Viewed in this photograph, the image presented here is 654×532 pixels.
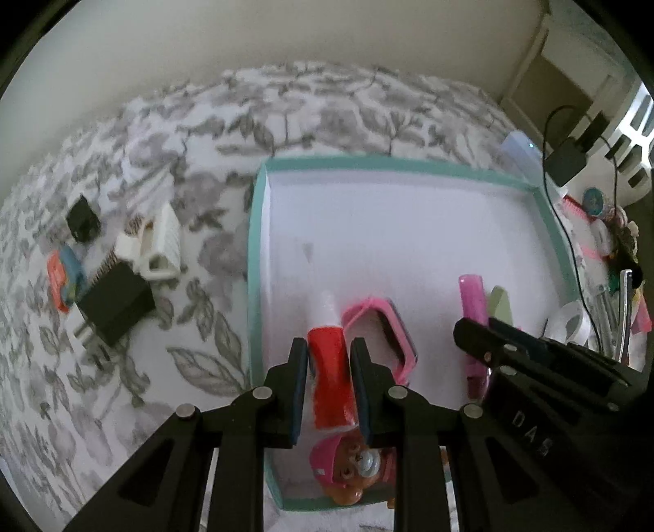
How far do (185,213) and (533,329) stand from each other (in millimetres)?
326

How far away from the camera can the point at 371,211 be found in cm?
19.1

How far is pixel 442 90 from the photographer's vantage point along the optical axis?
291 millimetres

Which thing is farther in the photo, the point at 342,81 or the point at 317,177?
the point at 342,81

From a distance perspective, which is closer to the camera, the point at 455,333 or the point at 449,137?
the point at 455,333

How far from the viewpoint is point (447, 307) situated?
17.0 cm

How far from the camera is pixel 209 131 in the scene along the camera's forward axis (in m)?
0.21

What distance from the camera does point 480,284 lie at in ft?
0.47

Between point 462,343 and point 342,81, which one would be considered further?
point 342,81

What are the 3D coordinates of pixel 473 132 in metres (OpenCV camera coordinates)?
(0.200, -0.202, 0.253)

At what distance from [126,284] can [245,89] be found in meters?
0.28

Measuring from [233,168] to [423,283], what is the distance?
18.8 cm

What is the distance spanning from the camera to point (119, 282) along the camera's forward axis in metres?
0.13

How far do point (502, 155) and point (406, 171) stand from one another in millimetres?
193

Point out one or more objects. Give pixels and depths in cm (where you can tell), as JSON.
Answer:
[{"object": "black plug adapter", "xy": [116, 307], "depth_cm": 12.0}, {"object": "small black cube", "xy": [83, 216]}, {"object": "white cap", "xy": [323, 312]}, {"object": "white clip", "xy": [164, 246], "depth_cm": 14.0}, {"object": "pink band", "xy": [388, 327]}]

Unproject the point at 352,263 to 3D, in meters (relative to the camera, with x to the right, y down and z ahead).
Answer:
(0.018, -0.012, 0.176)

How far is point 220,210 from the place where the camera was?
0.19m

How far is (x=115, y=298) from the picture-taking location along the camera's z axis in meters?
0.12
